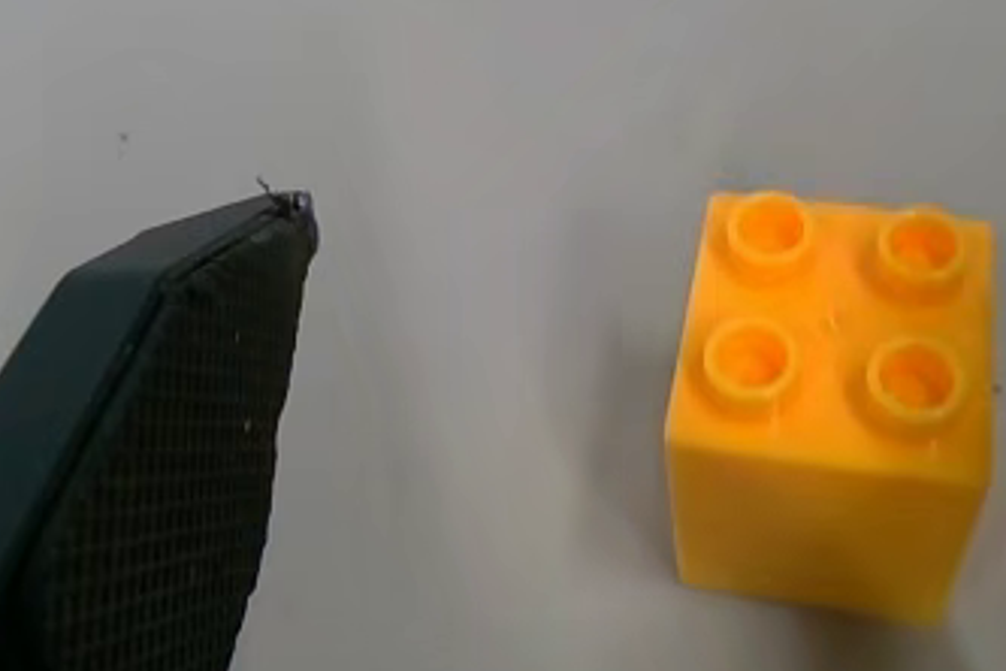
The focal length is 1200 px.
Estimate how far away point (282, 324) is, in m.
0.09
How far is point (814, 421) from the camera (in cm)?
11.8
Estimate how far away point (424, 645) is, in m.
0.13
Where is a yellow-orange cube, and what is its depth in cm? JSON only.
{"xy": [835, 397], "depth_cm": 12.0}
